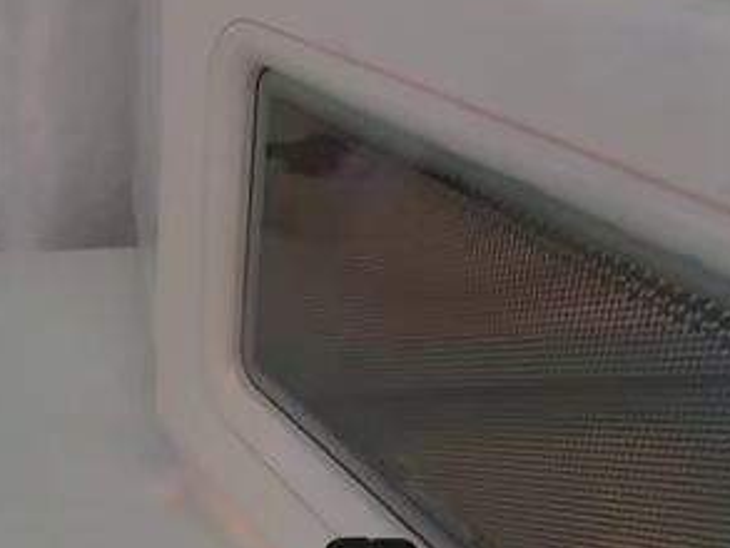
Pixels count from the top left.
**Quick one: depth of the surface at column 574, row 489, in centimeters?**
26.1 centimeters.

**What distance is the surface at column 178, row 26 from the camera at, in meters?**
0.370 meters.

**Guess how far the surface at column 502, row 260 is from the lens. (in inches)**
10.4 inches.

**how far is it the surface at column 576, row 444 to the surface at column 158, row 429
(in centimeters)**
26.6 centimeters.

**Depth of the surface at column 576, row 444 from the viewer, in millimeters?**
258 millimeters.

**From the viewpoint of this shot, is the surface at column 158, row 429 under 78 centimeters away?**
Yes.

